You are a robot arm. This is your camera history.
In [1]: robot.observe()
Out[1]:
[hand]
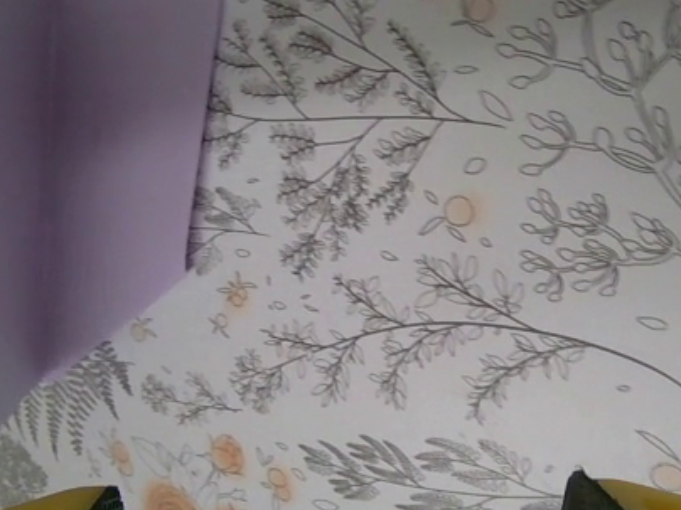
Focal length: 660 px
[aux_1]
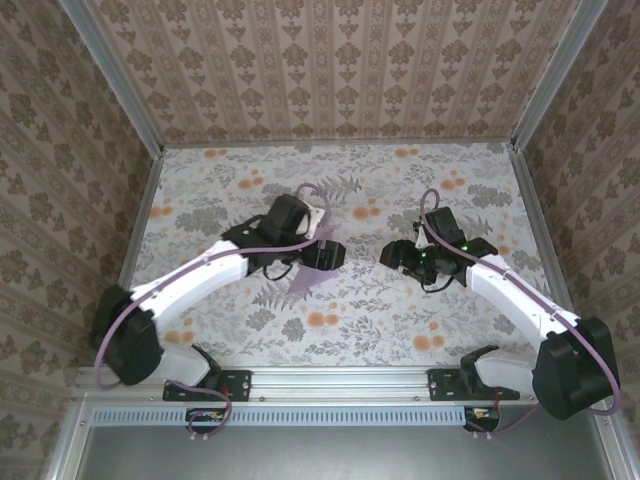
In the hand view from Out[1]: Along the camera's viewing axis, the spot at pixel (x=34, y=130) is 26.9 centimeters out.
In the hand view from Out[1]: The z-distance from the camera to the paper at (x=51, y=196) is 28.6 centimeters.
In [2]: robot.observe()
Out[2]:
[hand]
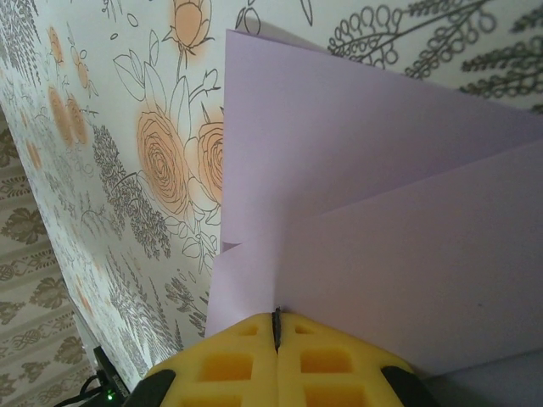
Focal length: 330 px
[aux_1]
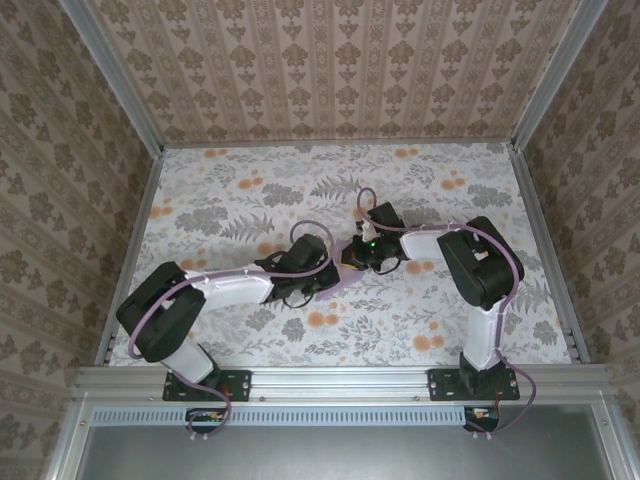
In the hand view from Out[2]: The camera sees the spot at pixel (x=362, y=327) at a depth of 7.2 centimeters.
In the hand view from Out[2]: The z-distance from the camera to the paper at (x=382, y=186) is 5.7 centimeters.
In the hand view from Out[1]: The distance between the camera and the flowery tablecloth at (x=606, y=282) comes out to 17.0 centimeters.
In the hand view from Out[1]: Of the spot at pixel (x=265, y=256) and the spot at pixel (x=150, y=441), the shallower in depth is the spot at pixel (x=265, y=256).
